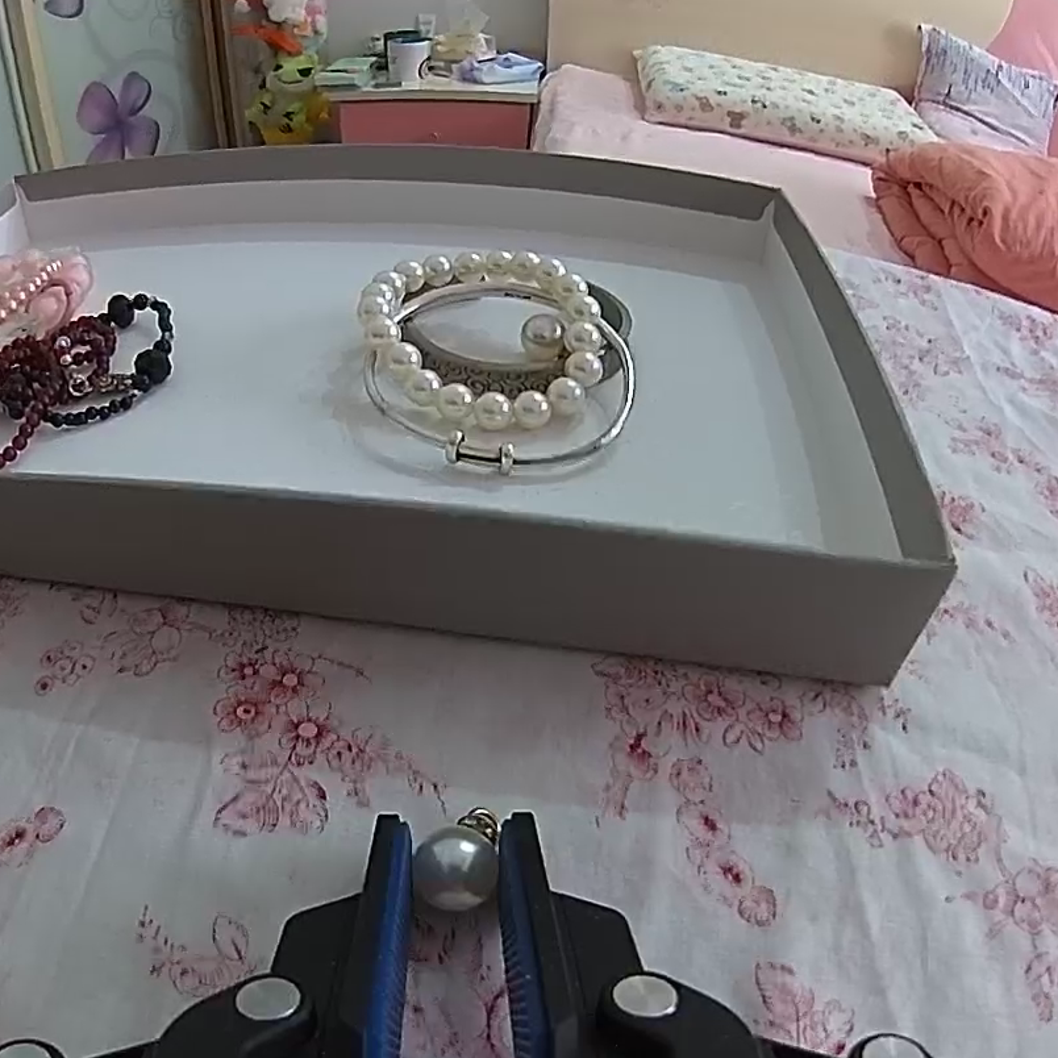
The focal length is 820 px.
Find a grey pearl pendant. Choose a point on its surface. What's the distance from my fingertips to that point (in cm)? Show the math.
Where the fingertips would meet: pixel (461, 863), depth ≈ 12.9 cm
Grey pearl pendant: pixel (454, 869), depth ≈ 11.7 cm
Forward = object depth - fingertip depth = 11.7 - 12.9 = -1.2 cm
Right of the fingertips ≈ -0.1 cm
Down from the fingertips ≈ -0.3 cm
Straight-line distance = sqrt(forward^2 + right^2 + down^2) = sqrt((-1.2)^2 + (-0.1)^2 + (-0.3)^2) = 1.2 cm
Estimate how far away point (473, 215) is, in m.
0.28
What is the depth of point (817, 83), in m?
1.37
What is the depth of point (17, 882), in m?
0.12
